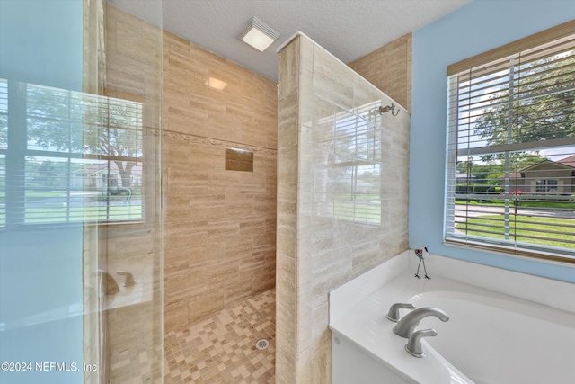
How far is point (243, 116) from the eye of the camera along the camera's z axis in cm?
209

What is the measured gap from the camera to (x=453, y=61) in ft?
5.08

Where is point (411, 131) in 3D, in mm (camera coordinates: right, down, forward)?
(1141, -556, 1778)

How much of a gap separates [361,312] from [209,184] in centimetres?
160

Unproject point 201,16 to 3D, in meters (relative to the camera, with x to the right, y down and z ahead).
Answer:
(-0.66, -1.34, 1.48)

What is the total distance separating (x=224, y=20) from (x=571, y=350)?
298 centimetres

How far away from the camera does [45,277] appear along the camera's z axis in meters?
0.42

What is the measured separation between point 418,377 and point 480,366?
2.88 ft

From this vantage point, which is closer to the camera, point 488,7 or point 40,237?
point 40,237

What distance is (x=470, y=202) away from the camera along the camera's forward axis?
1499 mm

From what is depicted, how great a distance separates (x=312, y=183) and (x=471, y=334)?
1.48 m

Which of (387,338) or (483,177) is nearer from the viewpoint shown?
(387,338)

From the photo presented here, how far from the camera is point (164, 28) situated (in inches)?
62.5

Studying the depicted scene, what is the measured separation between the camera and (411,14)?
1518 mm

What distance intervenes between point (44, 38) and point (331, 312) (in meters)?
1.44

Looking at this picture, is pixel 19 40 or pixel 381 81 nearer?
pixel 19 40

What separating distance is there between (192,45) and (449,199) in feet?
8.55

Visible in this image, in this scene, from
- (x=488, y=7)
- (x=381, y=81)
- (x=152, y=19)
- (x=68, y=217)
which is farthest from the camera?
(x=381, y=81)

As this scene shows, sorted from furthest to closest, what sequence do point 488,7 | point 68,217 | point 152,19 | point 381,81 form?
point 381,81
point 488,7
point 152,19
point 68,217

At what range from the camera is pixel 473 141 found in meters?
1.48

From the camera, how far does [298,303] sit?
0.93 m

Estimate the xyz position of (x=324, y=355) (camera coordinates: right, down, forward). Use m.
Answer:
(0.21, 0.91, 1.07)

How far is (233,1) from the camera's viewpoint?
1360 mm
